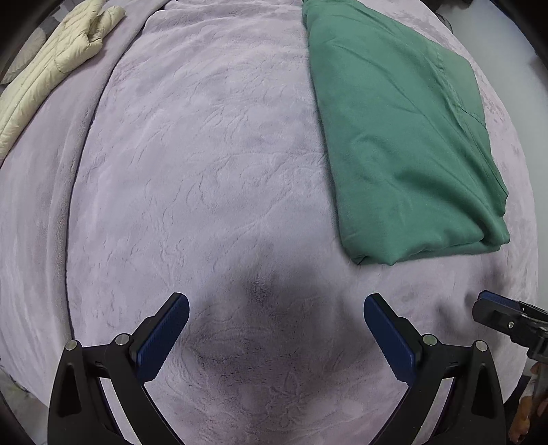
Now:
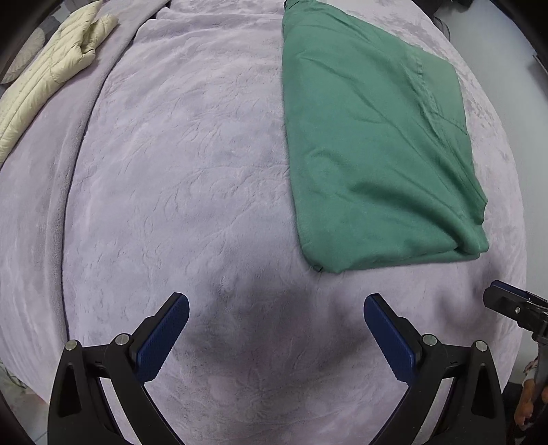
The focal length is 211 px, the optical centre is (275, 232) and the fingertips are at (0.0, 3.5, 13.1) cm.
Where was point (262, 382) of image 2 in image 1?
[299, 387]
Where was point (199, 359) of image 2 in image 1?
[229, 367]
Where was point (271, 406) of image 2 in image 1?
[307, 412]
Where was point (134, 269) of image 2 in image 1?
[151, 267]
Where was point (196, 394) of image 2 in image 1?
[224, 404]
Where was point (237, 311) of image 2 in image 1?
[274, 311]
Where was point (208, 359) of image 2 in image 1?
[240, 366]
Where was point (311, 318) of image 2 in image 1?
[351, 315]
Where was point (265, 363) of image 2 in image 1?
[304, 366]
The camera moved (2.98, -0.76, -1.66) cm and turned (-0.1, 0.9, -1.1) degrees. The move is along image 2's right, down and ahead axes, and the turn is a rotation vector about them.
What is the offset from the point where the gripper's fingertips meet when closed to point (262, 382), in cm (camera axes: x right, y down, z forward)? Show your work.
Match in image 1: (299, 387)
Lens distortion: too large to triangulate
Depth ≈ 17.1 cm
Right of the camera ≈ -1.3 cm
Down from the camera ≈ 14.9 cm
From the fingertips = (right, down, depth) - fingertips = (-1.3, 14.9, 17.1) - (0.0, 3.5, 13.1) = (-1.3, 11.4, 4.0) cm
Between the fingers? no
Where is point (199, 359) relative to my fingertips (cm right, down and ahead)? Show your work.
Match in image 1: (229, 367)
Lens distortion: too large to triangulate
Depth ≈ 17.2 cm
Right of the camera ≈ -7.5 cm
Down from the camera ≈ 12.6 cm
From the fingertips = (right, down, depth) - fingertips = (-7.5, 12.6, 17.2) - (0.0, 3.5, 13.1) = (-7.5, 9.1, 4.1) cm
Between the fingers? no
